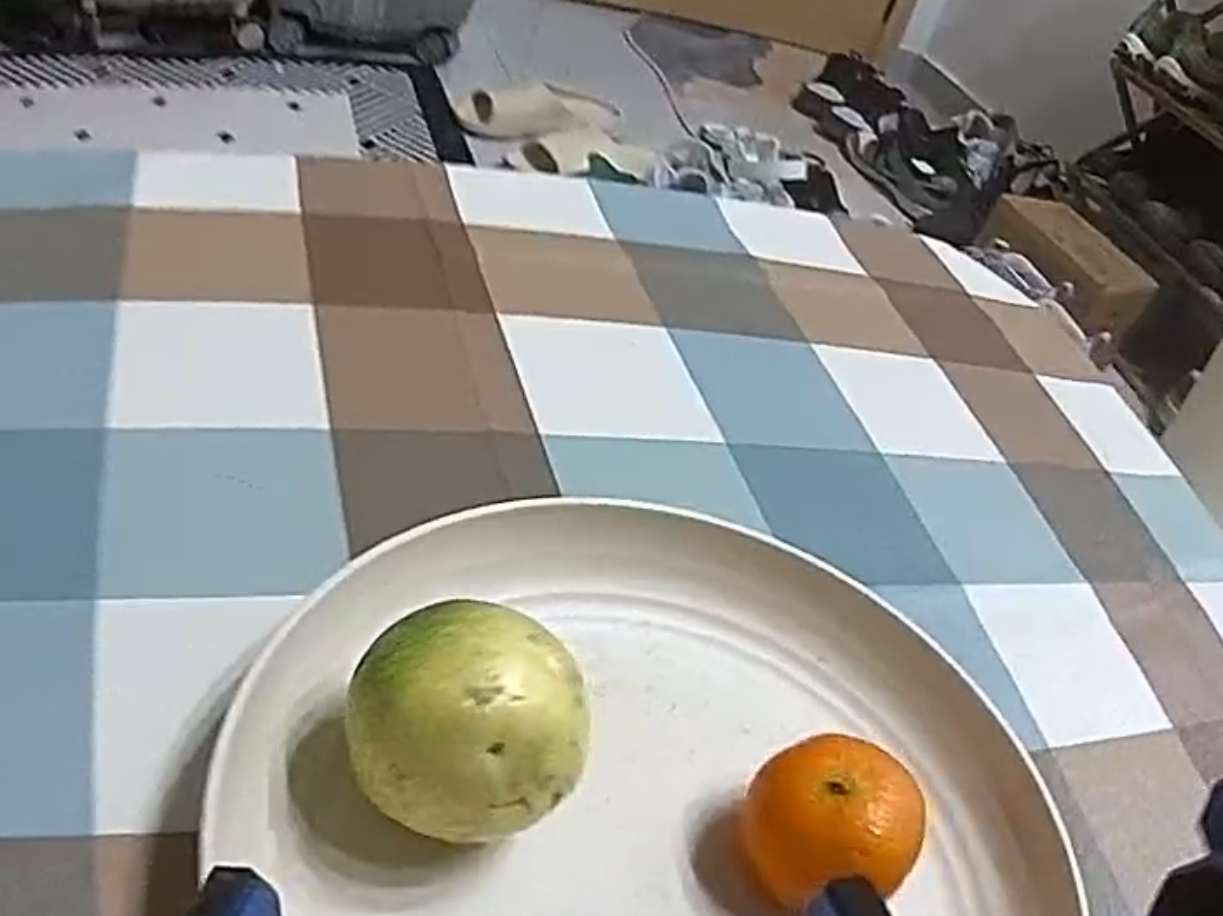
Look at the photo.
- Relative to the large yellow-green fruit at (467,711), is the small orange at (835,807) on the left or the right in the image?
- Right
- Is the large yellow-green fruit at (467,711) less than 3 cm in width? (yes/no)
- No
